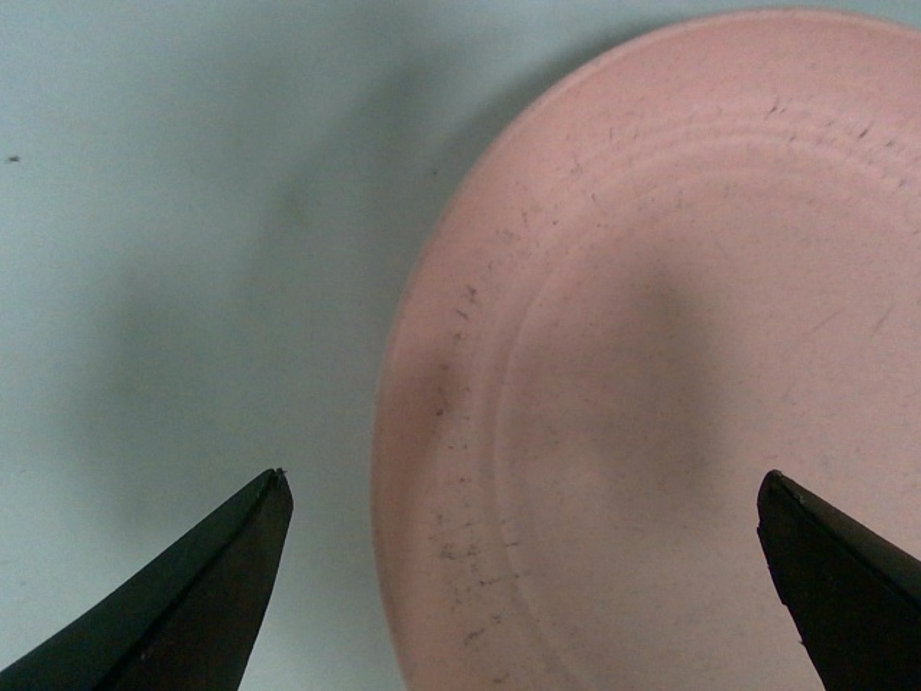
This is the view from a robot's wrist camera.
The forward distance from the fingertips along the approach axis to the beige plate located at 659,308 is 2.4 inches.
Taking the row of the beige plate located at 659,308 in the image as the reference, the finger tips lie below it.
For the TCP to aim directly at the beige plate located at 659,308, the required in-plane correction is 1.7 inches to the right and 0.2 inches up.
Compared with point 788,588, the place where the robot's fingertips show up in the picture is higher.
